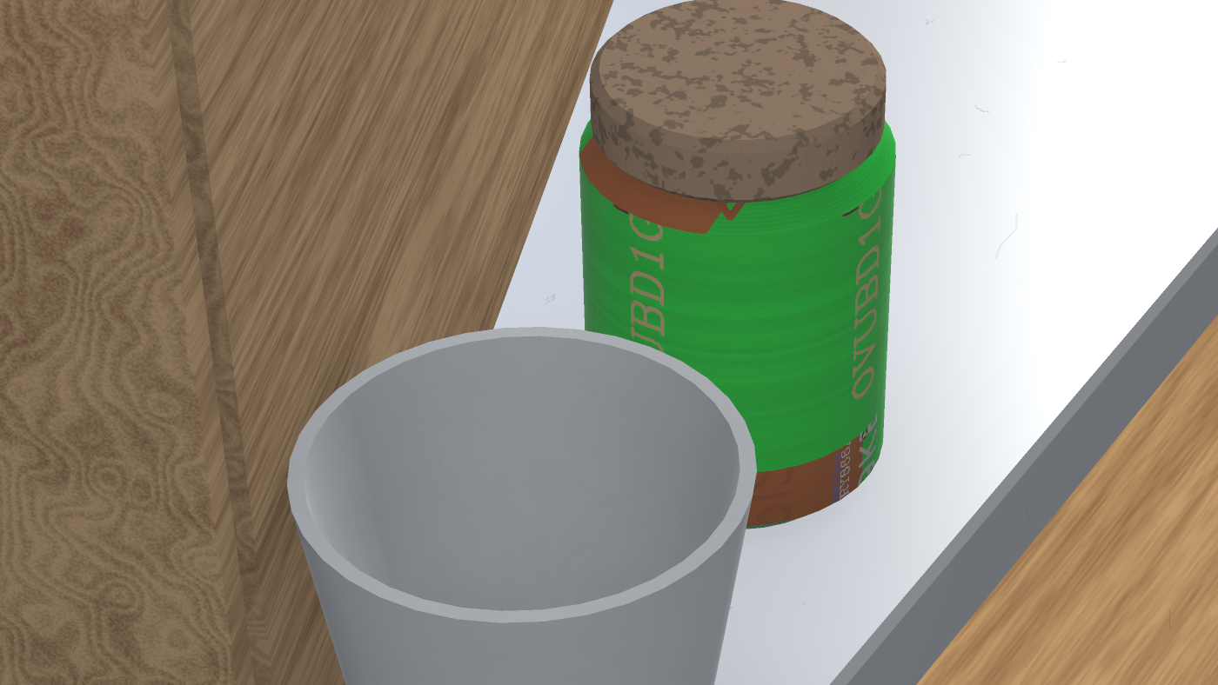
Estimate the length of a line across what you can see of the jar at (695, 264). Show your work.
Real size: about 6.5 cm
Endpoints: (583, 264), (890, 264)
Size in pixels = 890 - 583 = 307 px
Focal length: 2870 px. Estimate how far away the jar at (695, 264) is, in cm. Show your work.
Depth = focal length * real size / size in pixels = 2870 * 6.5 / 307 = 60.8 cm
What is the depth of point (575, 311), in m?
0.699
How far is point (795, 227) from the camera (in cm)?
58.0
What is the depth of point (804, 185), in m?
0.578
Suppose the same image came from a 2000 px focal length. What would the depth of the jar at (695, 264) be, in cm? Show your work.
Depth = focal length * real size / size in pixels = 2000 * 6.5 / 307 = 42.3 cm
